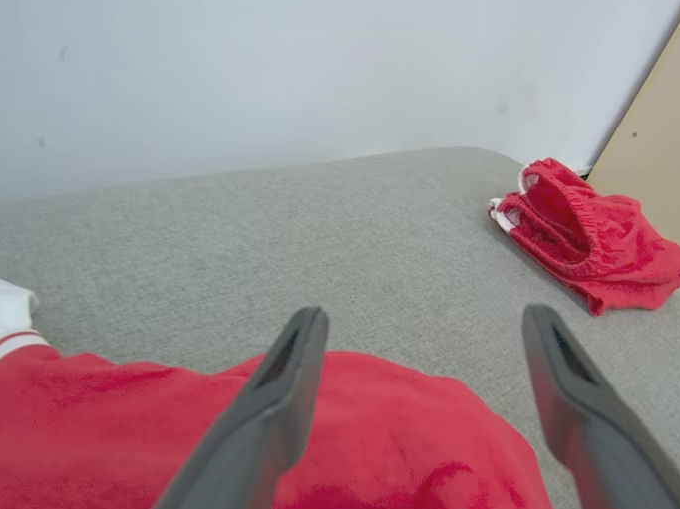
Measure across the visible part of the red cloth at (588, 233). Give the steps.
Actual size ≈ 15.3 cm
Edges: (523, 172), (663, 302)
Size in the image = √((663 − 523)² + (302 − 172)²) = 191 px
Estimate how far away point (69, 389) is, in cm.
17.8
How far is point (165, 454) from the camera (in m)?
0.167
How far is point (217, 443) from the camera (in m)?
0.071
